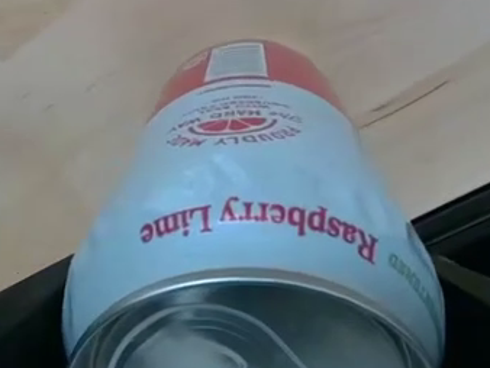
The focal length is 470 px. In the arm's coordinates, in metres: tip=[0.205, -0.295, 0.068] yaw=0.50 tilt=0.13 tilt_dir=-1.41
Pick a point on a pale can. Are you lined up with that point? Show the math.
Pale can: at (251, 252)
Where the gripper would land: (250, 272)
Gap right in the image: about -0.002 m
Gap up in the image: about 0.030 m
Image right, in the arm's axes = (cos(yaw), sin(yaw)) = (cos(0.50), sin(0.50)) = (0.878, 0.479)
Image up, in the arm's axes = (-sin(yaw), cos(yaw)) = (-0.479, 0.878)
Move = gap right * image right + gap up * image up = -0.002 * (0.878, 0.479) + 0.030 * (-0.479, 0.878) = (-0.016, 0.025) m
New position = tip + move = (0.205, -0.295) + (-0.016, 0.025) = (0.189, -0.270) m
Length of the move = sqrt((-0.016)^2 + 0.025^2) = 0.030 m
Lined up (within 0.02 m)? 0.030 >= 0.02, so no
